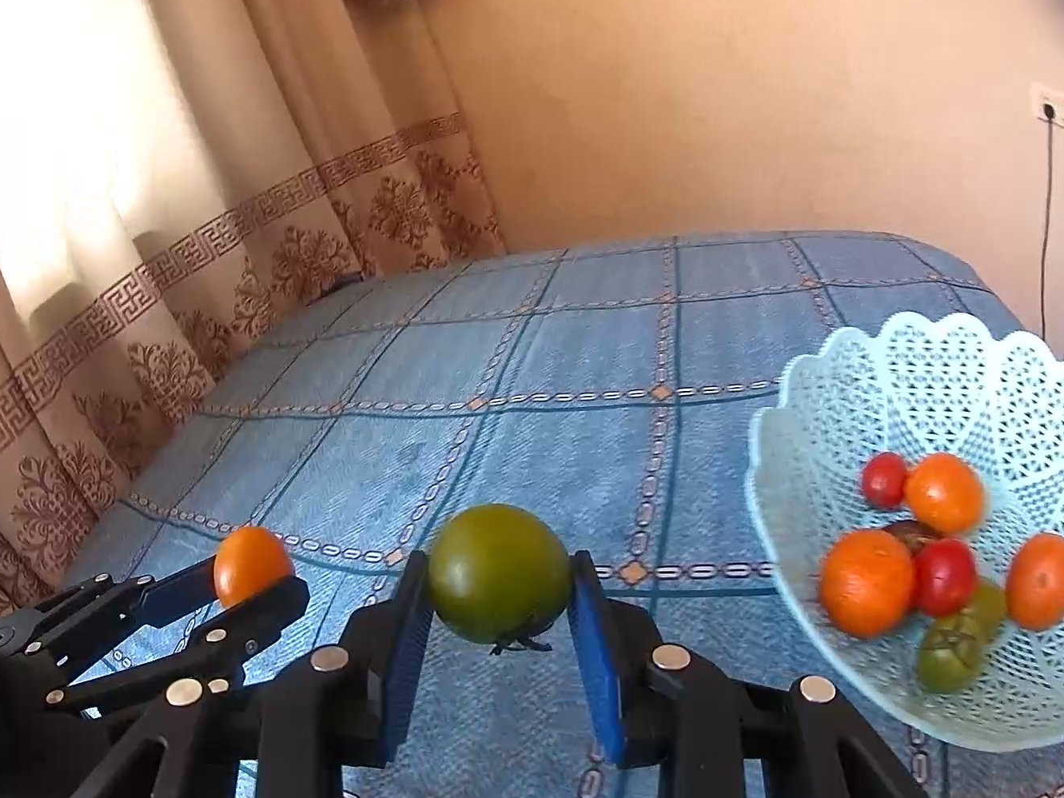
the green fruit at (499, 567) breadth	3.2 cm
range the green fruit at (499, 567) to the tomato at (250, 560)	12.1 cm
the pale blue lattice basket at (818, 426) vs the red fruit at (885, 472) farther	The pale blue lattice basket
